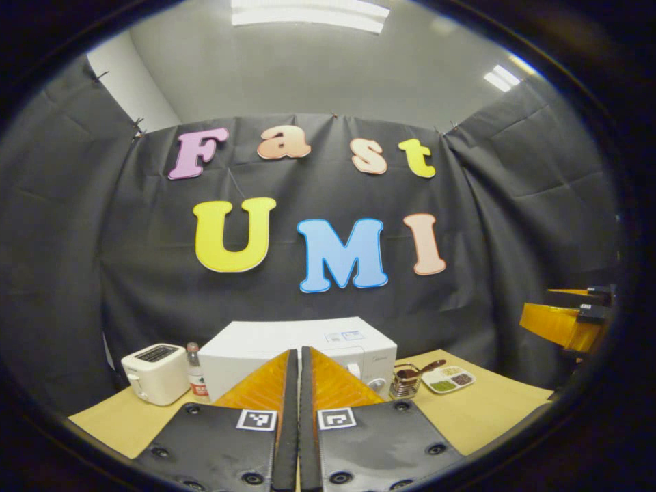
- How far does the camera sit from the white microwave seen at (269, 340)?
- 0.486 m
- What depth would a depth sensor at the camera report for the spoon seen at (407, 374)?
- 0.503 m
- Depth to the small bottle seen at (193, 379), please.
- 0.420 m
